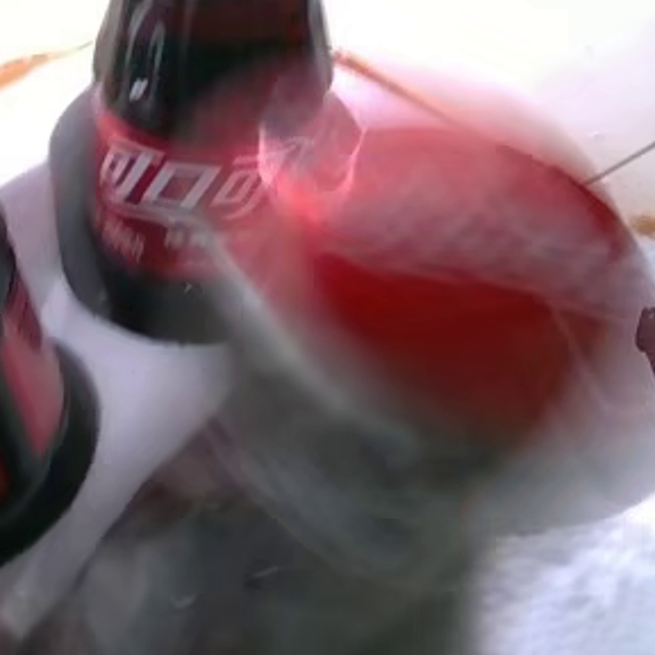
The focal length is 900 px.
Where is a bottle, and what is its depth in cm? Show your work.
Location: (212, 35)
Endpoints: (110, 3), (328, 47)
Apparent span = sqrt((328 - 110)^2 + (47 - 3)^2) = 222 px
Physical span: about 4.6 cm
Depth = focal length * physical span / apparent span = 900 * 4.6 / 222 = 18.6 cm
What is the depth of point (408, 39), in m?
0.461
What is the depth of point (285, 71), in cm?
18.0
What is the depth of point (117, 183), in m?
0.192
